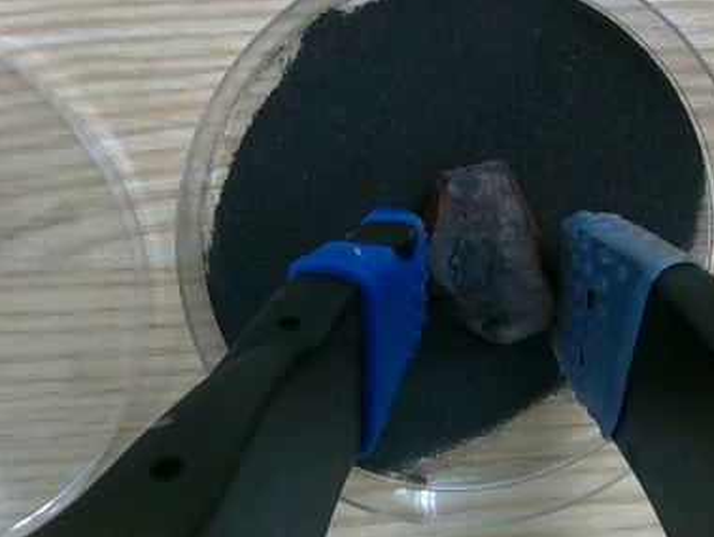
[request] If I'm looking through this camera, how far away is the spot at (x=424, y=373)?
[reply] ~127 mm
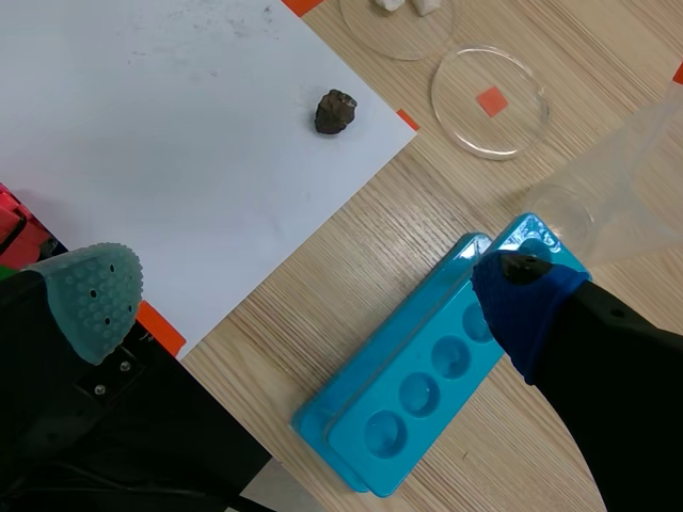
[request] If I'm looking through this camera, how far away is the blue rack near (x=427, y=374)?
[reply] ~209 mm
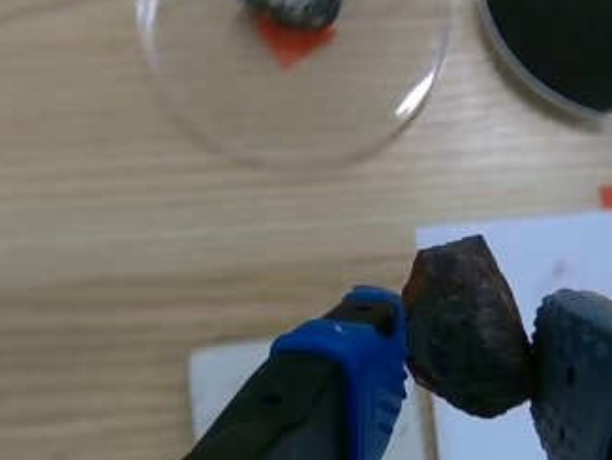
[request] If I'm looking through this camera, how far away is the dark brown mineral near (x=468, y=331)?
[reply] ~134 mm
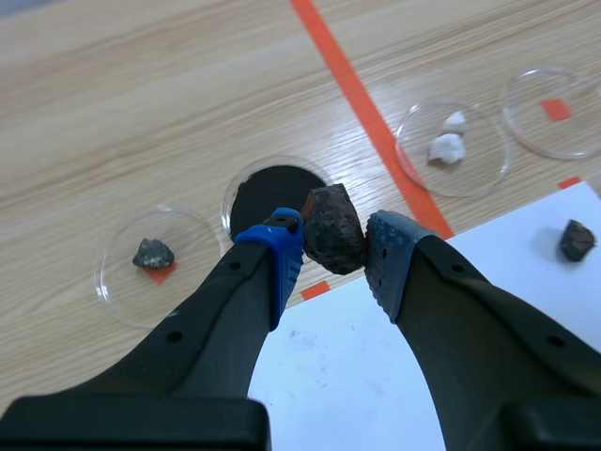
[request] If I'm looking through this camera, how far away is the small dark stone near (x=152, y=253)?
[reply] ~258 mm
